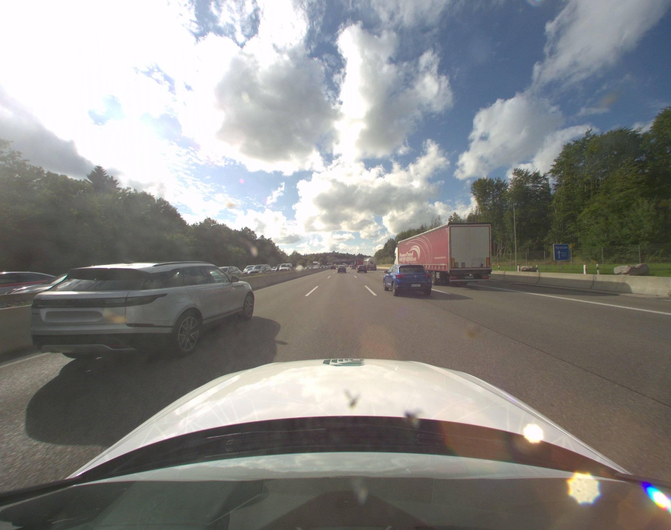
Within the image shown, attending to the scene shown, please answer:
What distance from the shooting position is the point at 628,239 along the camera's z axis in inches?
1279

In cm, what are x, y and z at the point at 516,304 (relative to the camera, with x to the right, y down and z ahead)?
(631, 144, 900)

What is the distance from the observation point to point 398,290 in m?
11.0

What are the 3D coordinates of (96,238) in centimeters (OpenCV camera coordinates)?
(-3376, -338, 3472)

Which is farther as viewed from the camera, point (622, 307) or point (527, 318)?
point (622, 307)

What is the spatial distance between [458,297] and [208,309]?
9948 mm

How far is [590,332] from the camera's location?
209 inches

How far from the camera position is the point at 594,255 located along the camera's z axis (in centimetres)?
3584

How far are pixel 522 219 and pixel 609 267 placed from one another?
133ft

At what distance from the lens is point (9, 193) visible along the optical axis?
86.9ft

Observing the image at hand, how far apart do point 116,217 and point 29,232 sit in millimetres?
15191

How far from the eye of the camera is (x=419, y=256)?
21015 millimetres

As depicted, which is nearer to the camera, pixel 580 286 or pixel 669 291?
pixel 669 291

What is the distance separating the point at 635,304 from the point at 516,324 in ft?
20.5

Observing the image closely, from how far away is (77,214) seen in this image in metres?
34.3

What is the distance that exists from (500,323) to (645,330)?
2.66 meters

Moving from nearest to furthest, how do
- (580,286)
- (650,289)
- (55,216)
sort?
(650,289), (580,286), (55,216)

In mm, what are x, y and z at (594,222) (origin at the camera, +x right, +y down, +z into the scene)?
(43119, -6822, 42577)

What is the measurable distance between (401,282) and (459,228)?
5633 millimetres

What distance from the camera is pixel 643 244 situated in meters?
31.1

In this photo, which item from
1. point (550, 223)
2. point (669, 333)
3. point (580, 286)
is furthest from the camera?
point (550, 223)

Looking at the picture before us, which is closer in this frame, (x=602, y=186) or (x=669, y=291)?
(x=669, y=291)

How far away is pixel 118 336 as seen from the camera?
10.2ft
